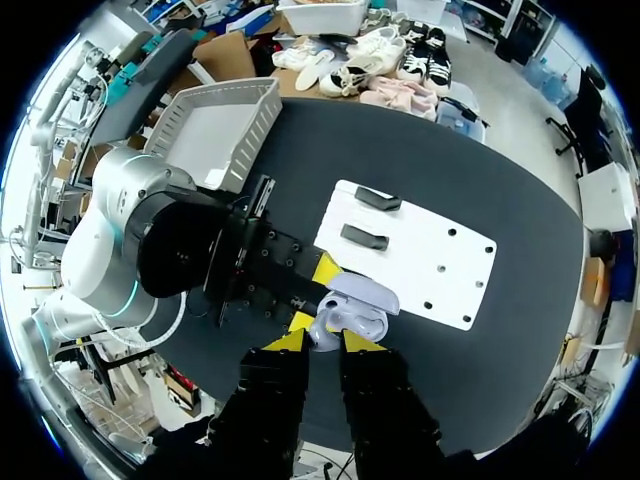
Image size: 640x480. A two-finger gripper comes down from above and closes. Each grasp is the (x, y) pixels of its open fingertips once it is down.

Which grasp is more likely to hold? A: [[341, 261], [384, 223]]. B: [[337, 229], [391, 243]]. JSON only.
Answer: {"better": "B", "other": "blocked"}

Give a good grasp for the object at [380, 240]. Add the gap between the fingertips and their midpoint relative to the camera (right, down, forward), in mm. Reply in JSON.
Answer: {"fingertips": [[335, 239], [392, 238]], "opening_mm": 84, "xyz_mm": [59, -18, 308]}

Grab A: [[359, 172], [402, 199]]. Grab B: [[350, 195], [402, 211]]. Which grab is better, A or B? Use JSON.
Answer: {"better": "B", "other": "slips"}

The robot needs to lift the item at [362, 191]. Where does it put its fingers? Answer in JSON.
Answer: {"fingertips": [[372, 215], [380, 190]]}

